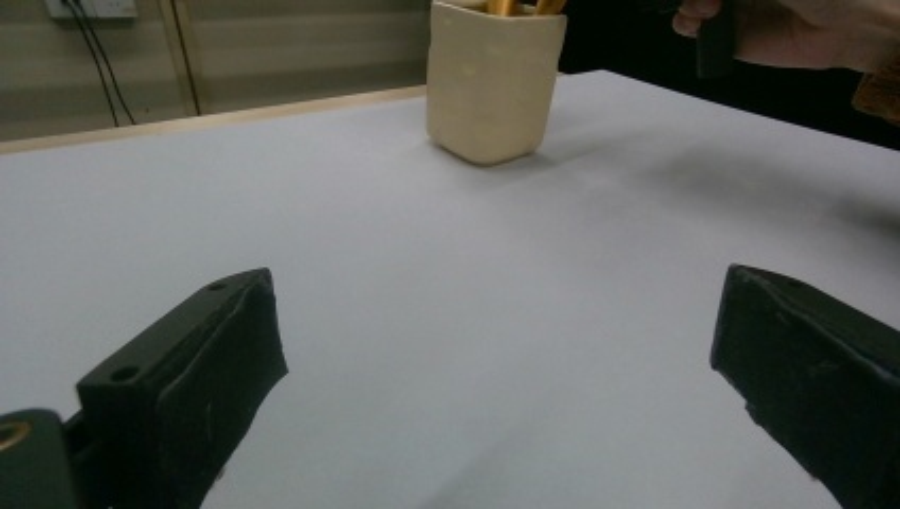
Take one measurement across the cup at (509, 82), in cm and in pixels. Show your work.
Real size ≈ 9.8 cm
Opposite edges: (427, 82), (555, 82)
Apparent size = 555 - 427 = 128 px
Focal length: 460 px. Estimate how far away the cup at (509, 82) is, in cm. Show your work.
Depth = focal length · real size / apparent size = 460 · 9.8 / 128 = 35.2 cm
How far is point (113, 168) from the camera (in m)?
0.32
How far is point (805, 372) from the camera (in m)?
0.07
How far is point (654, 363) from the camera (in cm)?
20.7
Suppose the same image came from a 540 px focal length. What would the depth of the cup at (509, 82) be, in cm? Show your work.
Depth = focal length · real size / apparent size = 540 · 9.8 / 128 = 41.3 cm
